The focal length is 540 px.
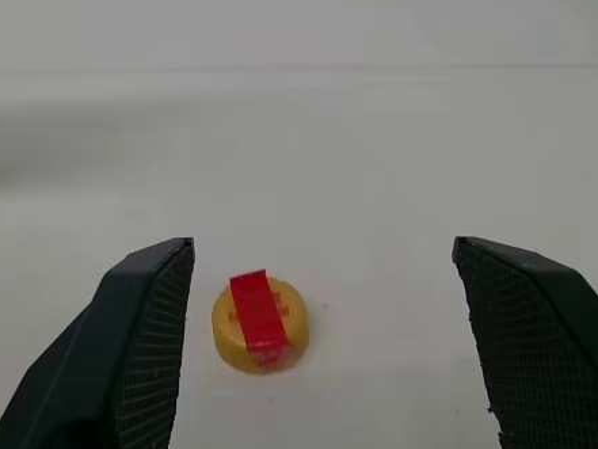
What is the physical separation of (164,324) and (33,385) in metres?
0.02

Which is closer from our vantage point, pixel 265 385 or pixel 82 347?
pixel 82 347

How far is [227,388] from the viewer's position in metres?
0.16

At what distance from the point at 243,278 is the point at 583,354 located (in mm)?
122

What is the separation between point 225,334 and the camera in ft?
0.54

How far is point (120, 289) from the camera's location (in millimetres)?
73

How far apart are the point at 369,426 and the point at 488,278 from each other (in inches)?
2.62

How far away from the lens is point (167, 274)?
8.1 cm

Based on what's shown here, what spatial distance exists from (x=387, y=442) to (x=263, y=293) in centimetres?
5.9

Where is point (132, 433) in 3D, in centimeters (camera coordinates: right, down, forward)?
(-2.0, 2.5, 6.4)

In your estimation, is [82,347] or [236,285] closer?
[82,347]

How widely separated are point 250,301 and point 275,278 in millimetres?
21

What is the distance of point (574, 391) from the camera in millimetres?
68

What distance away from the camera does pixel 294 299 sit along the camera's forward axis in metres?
0.17

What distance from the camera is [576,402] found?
6.8 centimetres

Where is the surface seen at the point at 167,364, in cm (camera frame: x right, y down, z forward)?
(-1.9, 2.1, 7.9)

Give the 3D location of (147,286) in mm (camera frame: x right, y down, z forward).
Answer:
(-21, 9, 74)

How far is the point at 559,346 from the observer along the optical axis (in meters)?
0.07

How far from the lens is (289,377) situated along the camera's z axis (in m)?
0.16

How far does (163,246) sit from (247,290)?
0.273 feet
